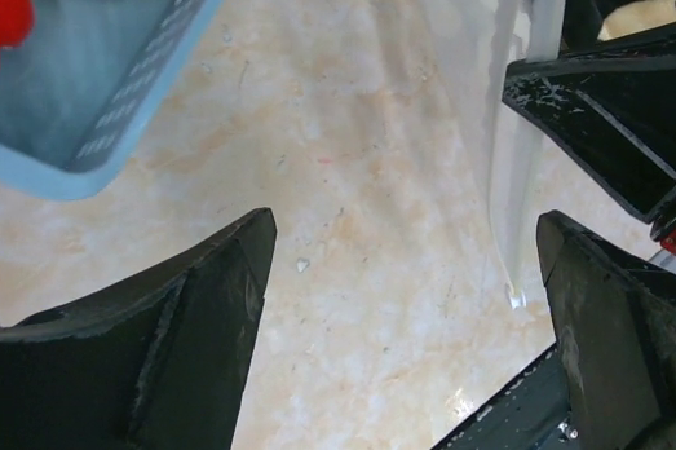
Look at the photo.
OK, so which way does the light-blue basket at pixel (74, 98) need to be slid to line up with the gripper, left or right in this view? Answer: right
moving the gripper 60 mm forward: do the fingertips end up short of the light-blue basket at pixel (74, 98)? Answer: yes
